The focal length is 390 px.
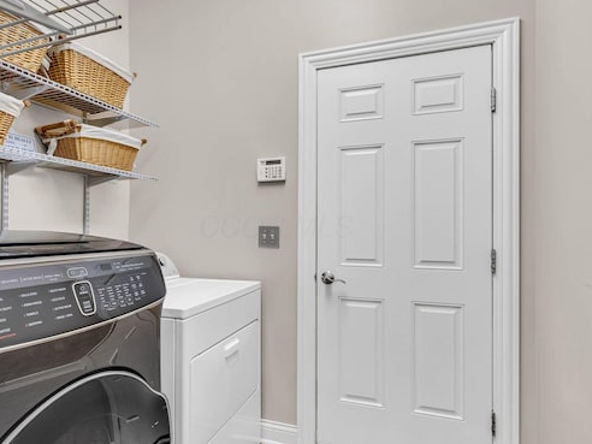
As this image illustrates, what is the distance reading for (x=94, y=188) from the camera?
2094mm

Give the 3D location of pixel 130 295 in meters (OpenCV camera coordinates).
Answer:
(-0.45, 0.20, 1.02)

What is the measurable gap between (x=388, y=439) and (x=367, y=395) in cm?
22

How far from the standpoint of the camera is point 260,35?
2110mm

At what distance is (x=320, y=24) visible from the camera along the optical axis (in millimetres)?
2015

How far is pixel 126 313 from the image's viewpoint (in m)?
0.99

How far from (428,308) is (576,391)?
64 centimetres

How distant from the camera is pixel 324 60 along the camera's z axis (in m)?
1.99

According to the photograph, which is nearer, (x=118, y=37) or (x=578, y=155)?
(x=578, y=155)

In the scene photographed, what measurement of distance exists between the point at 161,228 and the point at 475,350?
1769 millimetres

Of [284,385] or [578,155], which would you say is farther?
[284,385]

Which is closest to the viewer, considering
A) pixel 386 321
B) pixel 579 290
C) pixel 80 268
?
pixel 80 268

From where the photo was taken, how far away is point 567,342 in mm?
1401

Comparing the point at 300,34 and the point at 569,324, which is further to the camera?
the point at 300,34

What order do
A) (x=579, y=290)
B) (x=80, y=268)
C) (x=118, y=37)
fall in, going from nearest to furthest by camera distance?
(x=80, y=268) → (x=579, y=290) → (x=118, y=37)

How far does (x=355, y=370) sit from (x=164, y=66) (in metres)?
2.02

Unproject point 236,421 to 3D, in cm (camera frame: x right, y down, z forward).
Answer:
(-27, 91, 174)

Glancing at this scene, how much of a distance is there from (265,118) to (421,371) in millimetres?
1491

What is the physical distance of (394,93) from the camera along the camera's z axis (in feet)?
6.24

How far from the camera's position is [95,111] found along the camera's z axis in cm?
194

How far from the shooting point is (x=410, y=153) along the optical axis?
73.9 inches

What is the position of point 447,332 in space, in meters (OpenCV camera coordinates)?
(0.69, 0.51, 1.83)

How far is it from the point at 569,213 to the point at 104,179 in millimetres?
2112
